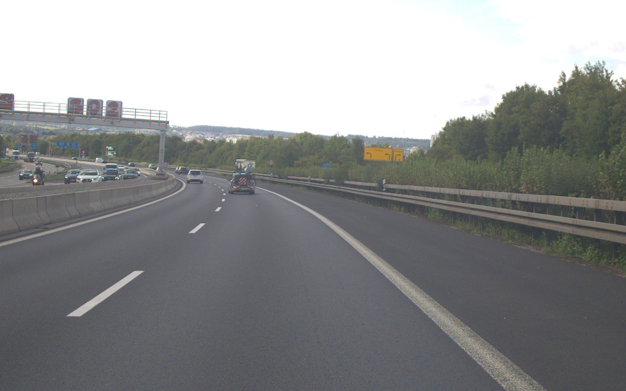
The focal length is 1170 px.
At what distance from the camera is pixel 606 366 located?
31.1 ft

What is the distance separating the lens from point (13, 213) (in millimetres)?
29794

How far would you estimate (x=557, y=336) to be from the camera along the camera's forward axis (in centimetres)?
1128

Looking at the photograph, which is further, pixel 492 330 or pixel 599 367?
pixel 492 330

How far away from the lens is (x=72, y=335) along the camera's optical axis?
11.2 m

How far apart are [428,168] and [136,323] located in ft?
131

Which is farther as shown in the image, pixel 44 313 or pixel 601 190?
pixel 601 190

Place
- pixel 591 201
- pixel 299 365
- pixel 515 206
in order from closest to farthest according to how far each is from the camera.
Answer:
pixel 299 365 → pixel 591 201 → pixel 515 206

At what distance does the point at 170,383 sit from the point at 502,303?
6.50m

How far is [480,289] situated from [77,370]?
7.75 m

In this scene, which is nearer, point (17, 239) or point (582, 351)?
point (582, 351)

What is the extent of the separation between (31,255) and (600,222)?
10567 millimetres

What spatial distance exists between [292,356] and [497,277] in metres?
8.29

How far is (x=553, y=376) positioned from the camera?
29.5 ft

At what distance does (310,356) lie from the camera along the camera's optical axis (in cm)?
1002

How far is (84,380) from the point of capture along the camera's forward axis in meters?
8.67

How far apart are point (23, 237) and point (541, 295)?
15.0 metres

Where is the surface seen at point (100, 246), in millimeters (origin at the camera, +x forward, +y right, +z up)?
(24187, -4386, -1035)

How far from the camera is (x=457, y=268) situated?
1919cm

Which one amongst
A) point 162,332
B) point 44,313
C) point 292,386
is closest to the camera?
point 292,386

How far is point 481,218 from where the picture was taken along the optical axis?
37584mm

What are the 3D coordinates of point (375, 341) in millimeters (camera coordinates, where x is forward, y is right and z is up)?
(10801, 569, -1339)

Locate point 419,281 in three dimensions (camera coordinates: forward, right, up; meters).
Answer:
(16.90, 1.53, -1.23)
